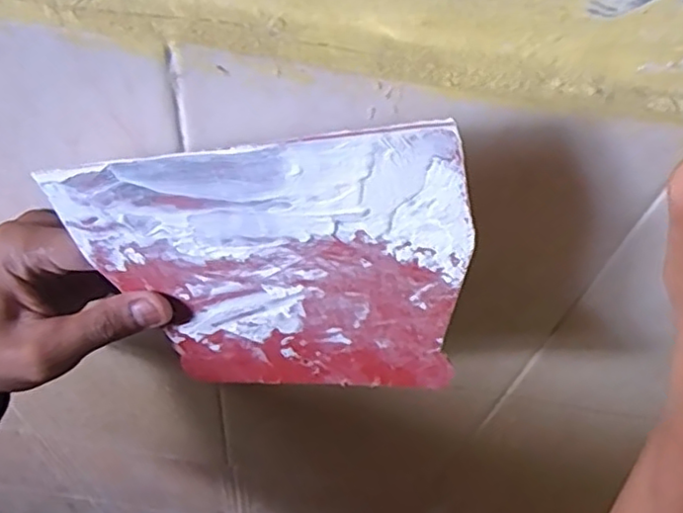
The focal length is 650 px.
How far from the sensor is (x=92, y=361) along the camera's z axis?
1.544 ft

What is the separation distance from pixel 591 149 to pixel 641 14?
2.05 inches

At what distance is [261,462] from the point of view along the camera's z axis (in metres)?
0.638

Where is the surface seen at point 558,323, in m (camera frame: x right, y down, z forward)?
(0.120, 0.037, 0.361)

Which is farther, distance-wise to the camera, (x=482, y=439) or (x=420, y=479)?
(x=420, y=479)

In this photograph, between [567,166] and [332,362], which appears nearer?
[567,166]

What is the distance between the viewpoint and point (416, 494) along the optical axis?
0.662 metres

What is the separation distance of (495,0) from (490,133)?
0.163 ft

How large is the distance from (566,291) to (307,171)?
0.553 ft

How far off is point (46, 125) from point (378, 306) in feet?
0.540

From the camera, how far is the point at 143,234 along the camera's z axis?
0.277 meters

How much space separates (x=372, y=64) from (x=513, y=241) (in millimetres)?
116

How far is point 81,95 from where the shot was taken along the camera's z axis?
26.2 cm

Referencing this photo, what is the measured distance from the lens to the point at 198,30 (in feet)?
0.767

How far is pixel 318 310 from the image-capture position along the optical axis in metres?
0.284

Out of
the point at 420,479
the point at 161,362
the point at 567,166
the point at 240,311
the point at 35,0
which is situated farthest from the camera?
the point at 420,479

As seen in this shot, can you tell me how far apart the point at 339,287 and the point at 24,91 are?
0.501 feet

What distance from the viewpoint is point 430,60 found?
0.769 ft

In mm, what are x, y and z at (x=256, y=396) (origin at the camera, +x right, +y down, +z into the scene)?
(-65, 107, 492)

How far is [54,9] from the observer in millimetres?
234

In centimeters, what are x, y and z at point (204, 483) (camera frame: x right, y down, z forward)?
(-15.4, 25.4, 71.9)

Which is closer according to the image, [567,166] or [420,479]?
[567,166]

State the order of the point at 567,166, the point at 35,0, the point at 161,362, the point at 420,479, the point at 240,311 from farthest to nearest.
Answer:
1. the point at 420,479
2. the point at 161,362
3. the point at 240,311
4. the point at 567,166
5. the point at 35,0
